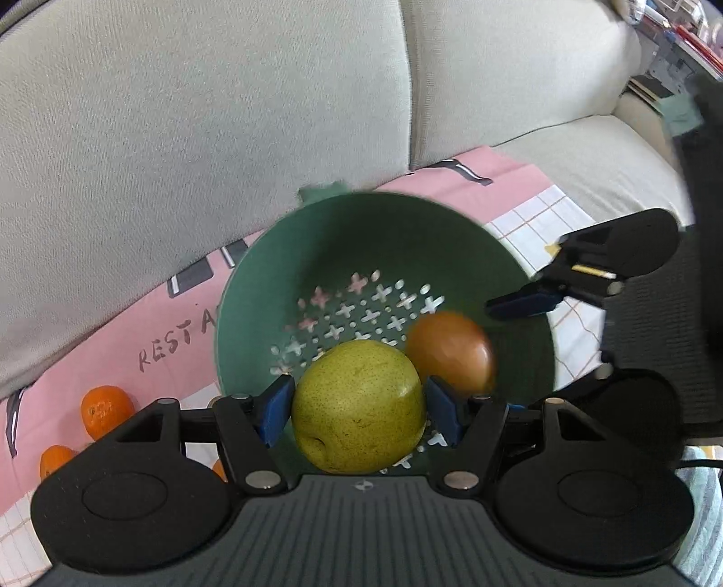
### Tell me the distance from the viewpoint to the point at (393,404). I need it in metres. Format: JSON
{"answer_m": 0.123}

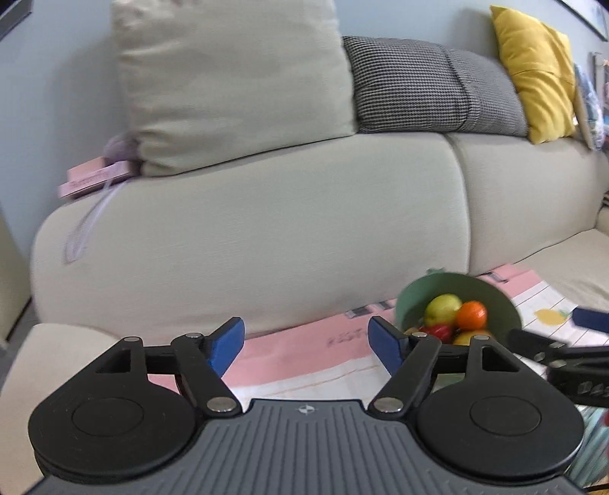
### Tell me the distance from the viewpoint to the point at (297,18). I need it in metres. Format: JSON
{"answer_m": 0.384}

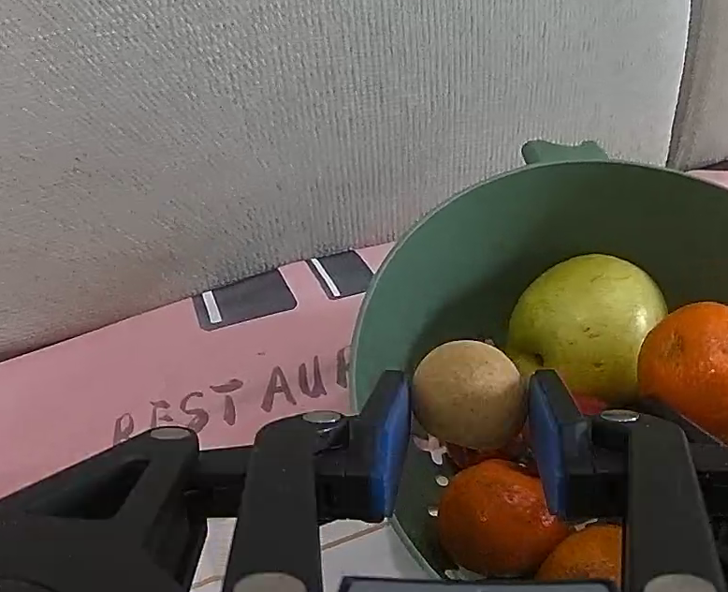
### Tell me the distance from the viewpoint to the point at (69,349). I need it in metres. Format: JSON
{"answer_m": 0.302}

